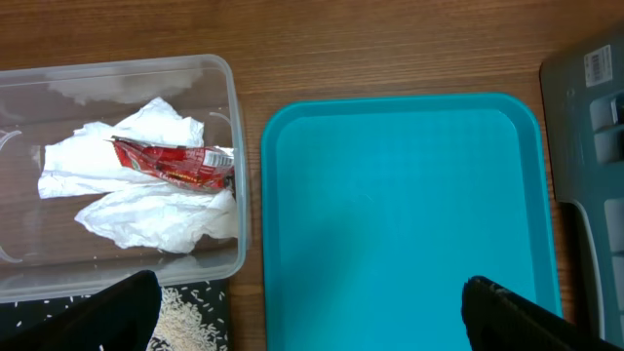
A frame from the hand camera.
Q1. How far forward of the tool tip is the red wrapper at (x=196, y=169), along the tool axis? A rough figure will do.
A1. 22 centimeters.

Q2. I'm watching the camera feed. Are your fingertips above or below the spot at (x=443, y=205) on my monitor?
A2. Below.

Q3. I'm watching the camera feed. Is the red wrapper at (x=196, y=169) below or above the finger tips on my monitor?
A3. Above.

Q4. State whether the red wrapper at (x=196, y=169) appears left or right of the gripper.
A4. Left.

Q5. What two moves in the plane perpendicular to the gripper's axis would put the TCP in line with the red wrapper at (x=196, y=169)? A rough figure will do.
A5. Left 12 centimeters / down 6 centimeters.

